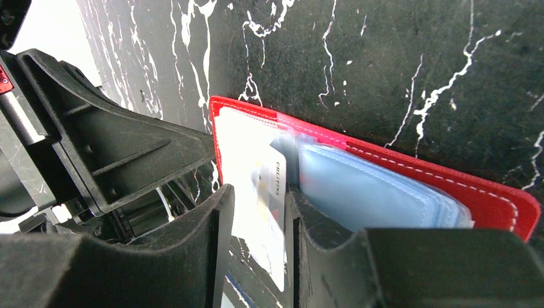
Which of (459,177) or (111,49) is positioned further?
(111,49)

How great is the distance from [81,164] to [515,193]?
192 mm

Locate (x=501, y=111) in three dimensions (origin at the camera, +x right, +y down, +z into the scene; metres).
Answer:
(0.059, -0.012, 0.070)

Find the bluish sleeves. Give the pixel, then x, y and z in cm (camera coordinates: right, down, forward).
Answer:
(372, 196), at (3.6, 1.4, 9.9)

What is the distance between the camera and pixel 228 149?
0.171 metres

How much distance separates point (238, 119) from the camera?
15.7 cm

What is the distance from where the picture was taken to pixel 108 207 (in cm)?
16.3

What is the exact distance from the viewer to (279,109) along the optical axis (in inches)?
5.44

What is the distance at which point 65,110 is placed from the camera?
16.0 cm

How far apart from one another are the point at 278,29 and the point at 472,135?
84 millimetres

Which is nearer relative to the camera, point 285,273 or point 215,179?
point 285,273

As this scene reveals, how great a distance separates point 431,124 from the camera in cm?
8.5

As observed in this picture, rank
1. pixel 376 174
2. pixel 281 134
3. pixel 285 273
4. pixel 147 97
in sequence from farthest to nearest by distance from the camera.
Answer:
pixel 147 97, pixel 285 273, pixel 281 134, pixel 376 174

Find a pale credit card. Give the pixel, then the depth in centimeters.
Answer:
(274,199), 14.3 centimeters

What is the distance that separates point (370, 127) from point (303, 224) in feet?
0.143

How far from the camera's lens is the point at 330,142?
0.116m

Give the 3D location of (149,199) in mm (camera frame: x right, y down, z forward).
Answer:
(-152, 52, 343)

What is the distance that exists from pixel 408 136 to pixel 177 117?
0.684 feet

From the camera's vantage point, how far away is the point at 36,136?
14.7 cm
